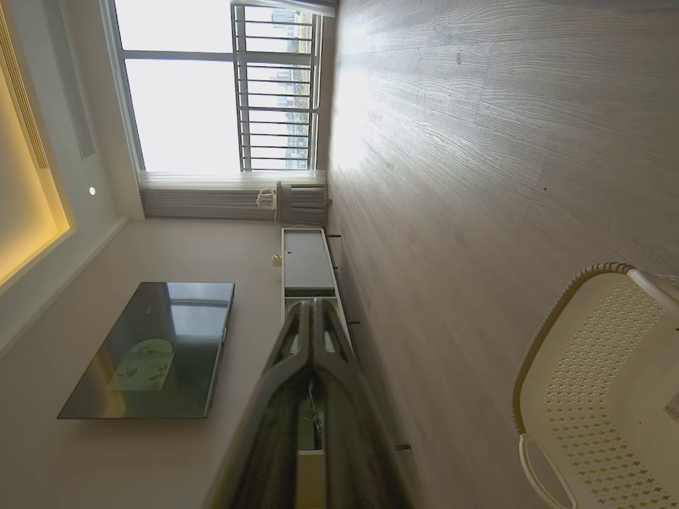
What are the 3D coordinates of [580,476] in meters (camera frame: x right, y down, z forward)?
(0.302, 0.279, 0.451)

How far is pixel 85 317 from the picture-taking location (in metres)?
2.180

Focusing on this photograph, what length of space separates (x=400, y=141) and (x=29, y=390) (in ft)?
7.374

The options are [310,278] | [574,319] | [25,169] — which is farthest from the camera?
[25,169]

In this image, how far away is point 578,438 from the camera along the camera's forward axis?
0.480 metres

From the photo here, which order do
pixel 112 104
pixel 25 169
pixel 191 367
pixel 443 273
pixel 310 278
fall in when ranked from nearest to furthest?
pixel 443 273 < pixel 191 367 < pixel 310 278 < pixel 25 169 < pixel 112 104

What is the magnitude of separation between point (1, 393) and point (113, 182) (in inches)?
95.37

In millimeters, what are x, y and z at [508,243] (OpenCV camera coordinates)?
(364, -24, 787)

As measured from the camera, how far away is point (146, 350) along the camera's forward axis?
183.8 centimetres

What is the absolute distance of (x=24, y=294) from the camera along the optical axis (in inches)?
89.08

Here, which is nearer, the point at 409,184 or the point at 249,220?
the point at 409,184

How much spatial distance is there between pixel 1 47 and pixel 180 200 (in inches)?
70.42

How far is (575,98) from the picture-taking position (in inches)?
23.51

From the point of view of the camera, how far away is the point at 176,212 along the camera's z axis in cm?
352.6

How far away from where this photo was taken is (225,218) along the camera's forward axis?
11.495ft

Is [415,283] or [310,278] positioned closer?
[415,283]

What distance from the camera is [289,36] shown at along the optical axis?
321.7 centimetres

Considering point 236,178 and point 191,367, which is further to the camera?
point 236,178

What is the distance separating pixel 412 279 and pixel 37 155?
10.456ft

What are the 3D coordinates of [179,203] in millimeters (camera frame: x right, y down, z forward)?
(-1664, -535, 3485)

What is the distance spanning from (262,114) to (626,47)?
11.183 feet

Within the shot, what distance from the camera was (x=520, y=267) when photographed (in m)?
0.752

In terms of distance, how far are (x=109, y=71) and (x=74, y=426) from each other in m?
3.147
